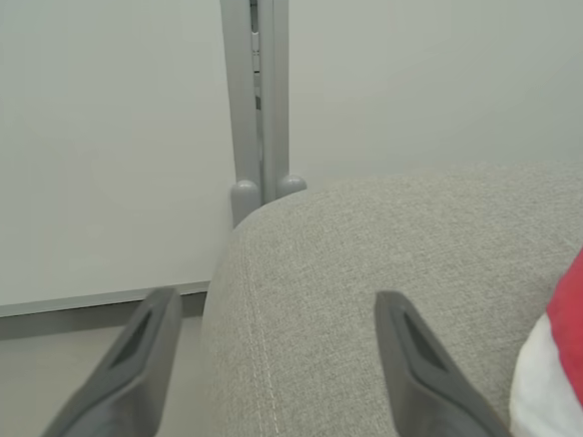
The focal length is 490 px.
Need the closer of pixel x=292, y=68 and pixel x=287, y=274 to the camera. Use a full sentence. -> Of pixel x=292, y=68 and pixel x=287, y=274, nearest the camera position is pixel x=287, y=274.
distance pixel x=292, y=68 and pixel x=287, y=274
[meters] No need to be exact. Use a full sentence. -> The actual distance between pixel x=292, y=68 and pixel x=287, y=274 is close to 0.40 meters.
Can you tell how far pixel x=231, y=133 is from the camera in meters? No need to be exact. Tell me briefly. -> The depth at pixel x=231, y=133 is 0.65 meters.
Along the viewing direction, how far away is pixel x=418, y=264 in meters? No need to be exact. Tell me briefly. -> The range from the camera to pixel x=418, y=264 is 0.28 meters.
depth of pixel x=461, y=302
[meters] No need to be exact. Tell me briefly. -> Measured from the camera, pixel x=461, y=302 is 0.24 meters away.
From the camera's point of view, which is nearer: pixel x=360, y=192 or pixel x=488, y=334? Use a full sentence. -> Between pixel x=360, y=192 and pixel x=488, y=334, the lens is nearest to pixel x=488, y=334.
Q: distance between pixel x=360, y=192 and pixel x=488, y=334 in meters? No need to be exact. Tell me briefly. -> The 3D distance between pixel x=360, y=192 and pixel x=488, y=334 comes to 0.17 meters.
